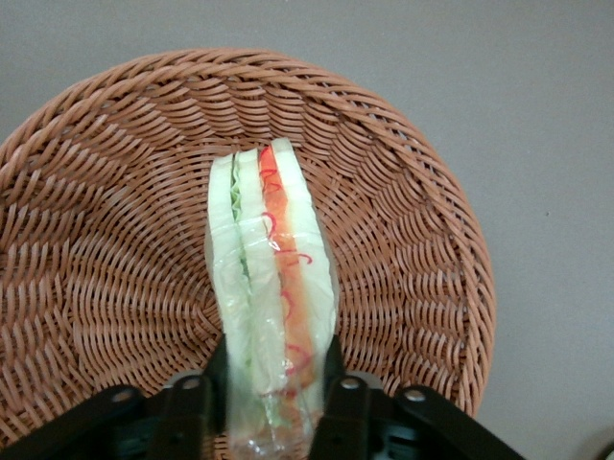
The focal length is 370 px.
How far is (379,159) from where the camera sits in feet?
0.681

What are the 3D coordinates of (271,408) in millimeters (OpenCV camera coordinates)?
(-14, 61, 131)

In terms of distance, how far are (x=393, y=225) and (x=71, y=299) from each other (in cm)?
21.0

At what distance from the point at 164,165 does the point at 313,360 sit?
6.22 inches

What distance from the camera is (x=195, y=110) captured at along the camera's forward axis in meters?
0.207

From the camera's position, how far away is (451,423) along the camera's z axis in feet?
0.317

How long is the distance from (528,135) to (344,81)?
0.147 metres

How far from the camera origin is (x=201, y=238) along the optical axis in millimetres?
235

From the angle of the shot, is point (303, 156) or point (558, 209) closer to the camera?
point (303, 156)

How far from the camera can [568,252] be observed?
26.1 centimetres

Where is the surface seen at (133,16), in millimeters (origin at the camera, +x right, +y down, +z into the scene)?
(-111, -138, 233)

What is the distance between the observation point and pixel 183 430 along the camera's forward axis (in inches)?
3.49

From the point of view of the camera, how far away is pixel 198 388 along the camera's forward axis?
0.114m

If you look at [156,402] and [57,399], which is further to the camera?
[57,399]

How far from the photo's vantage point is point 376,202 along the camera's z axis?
0.234 metres

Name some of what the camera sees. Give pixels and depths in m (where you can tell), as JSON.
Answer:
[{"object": "basket wall", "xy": [412, 191], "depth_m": 0.205}, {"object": "small clear-wrapped triangular sandwich", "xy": [271, 287]}]

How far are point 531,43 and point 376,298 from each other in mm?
199

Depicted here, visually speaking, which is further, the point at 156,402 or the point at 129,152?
the point at 129,152
